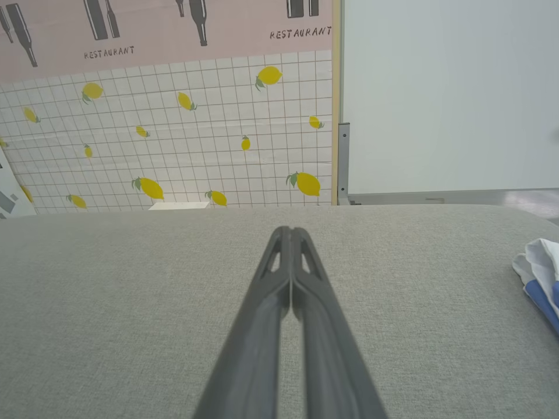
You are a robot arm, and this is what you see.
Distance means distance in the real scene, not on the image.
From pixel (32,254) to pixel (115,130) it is 68 centimetres.
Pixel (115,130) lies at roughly 99 centimetres from the camera.
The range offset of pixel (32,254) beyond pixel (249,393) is 37 centimetres.
